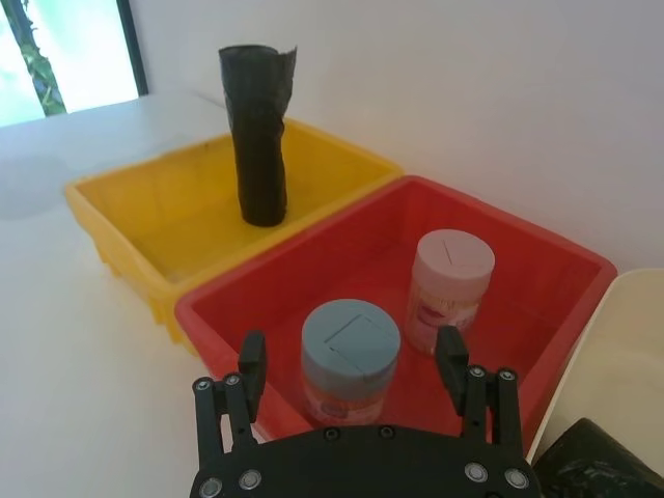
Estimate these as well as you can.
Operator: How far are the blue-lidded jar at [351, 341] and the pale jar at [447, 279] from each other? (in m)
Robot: 0.078
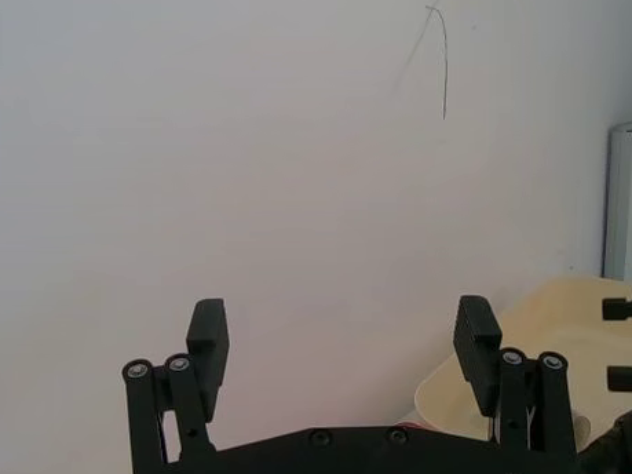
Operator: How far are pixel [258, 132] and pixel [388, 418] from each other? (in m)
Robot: 0.355
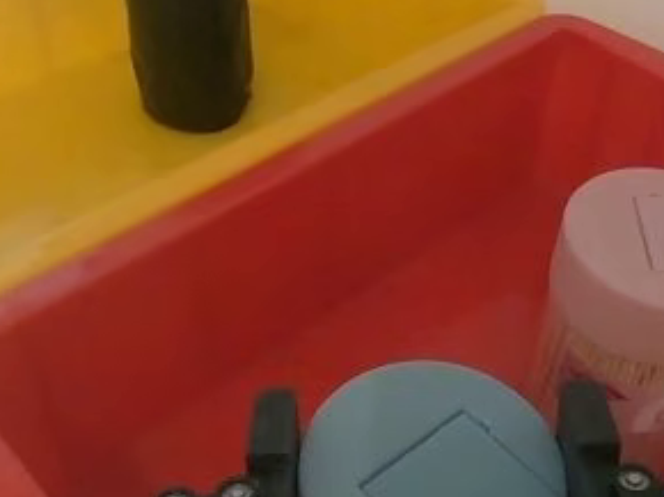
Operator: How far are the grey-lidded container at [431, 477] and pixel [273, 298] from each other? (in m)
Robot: 0.118
